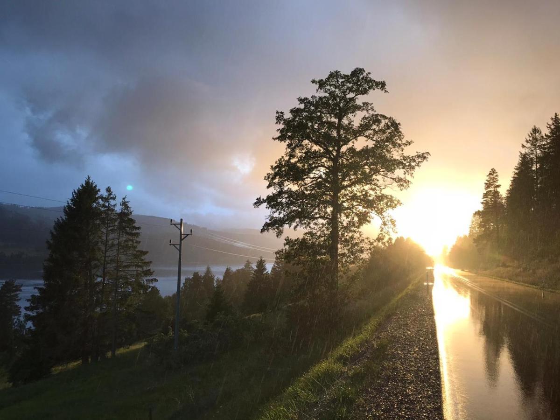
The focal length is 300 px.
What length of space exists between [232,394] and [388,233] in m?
10.7

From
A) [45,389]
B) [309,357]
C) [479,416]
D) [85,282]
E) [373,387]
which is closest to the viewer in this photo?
[479,416]

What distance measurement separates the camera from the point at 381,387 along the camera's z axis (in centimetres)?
673

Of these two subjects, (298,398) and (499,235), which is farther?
(499,235)

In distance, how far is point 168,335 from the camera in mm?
24859

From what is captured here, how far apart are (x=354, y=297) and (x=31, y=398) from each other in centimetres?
2488

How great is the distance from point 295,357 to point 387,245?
8612mm

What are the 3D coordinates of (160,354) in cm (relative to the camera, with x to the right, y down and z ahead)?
(-924, 1119, 2314)

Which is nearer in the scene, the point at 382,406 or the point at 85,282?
the point at 382,406

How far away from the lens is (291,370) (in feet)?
32.9

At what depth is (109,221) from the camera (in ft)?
103

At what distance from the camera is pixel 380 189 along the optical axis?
16.0 m

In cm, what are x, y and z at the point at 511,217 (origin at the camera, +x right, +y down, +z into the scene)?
(4030, 134, 5197)

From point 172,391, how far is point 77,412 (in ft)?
19.0

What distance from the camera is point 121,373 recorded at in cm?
2362

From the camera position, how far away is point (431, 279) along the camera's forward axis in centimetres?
4350

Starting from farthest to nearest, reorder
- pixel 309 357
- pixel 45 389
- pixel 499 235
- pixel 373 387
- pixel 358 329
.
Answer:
pixel 499 235
pixel 45 389
pixel 358 329
pixel 309 357
pixel 373 387

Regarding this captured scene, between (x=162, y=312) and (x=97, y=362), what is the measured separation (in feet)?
148

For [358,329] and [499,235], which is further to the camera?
[499,235]

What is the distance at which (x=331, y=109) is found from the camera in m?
15.7

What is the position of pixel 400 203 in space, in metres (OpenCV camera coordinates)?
(6.50, -0.34, 16.11)

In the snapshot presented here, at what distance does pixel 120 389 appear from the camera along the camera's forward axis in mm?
19469

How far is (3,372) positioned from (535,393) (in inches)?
2752
